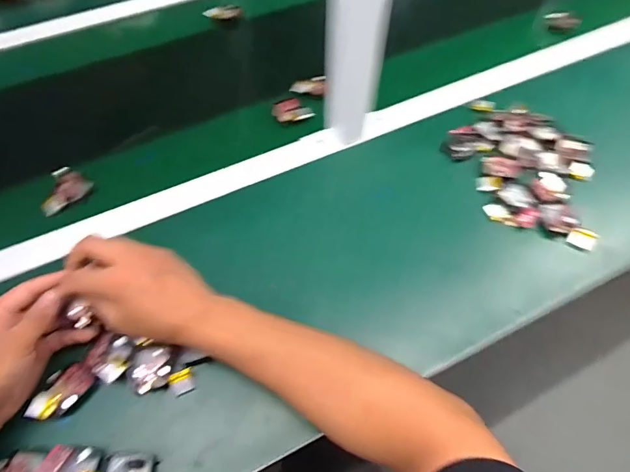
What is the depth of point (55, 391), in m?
0.396
